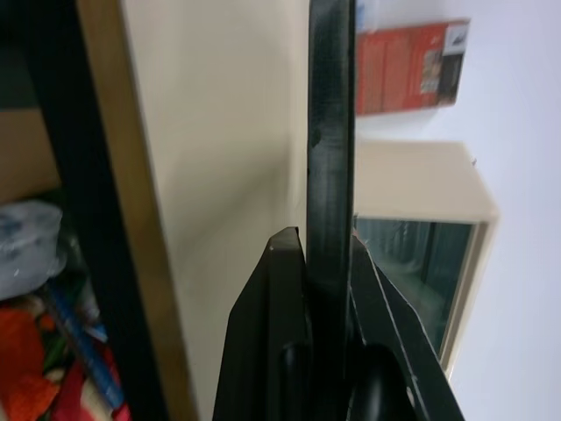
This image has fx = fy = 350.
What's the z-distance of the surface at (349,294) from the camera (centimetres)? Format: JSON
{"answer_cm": 6.3}

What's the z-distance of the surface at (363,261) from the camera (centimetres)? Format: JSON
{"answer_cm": 7.5}

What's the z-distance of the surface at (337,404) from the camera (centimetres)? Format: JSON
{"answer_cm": 6.3}

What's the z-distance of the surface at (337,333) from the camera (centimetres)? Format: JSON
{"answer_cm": 6.2}

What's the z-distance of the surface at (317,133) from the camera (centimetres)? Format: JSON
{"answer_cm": 6.1}

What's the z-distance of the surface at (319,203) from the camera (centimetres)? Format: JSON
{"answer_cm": 6.3}

